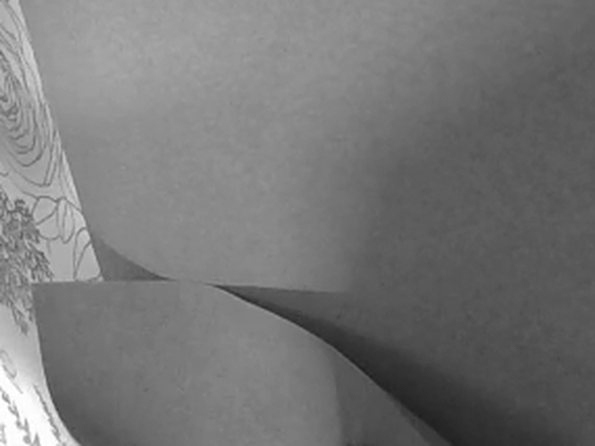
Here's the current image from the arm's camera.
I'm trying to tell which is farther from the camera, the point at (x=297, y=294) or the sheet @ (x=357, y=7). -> the point at (x=297, y=294)
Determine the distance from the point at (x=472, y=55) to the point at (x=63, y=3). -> approx. 6.8cm
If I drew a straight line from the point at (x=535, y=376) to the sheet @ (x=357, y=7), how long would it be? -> approx. 3.4cm
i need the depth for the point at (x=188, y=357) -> approx. 11.1cm
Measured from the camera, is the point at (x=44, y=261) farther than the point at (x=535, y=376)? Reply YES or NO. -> YES
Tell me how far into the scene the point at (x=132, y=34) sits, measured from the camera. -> approx. 9.8cm
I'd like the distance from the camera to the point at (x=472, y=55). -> approx. 6.0cm
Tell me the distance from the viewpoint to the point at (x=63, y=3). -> approx. 10.9cm
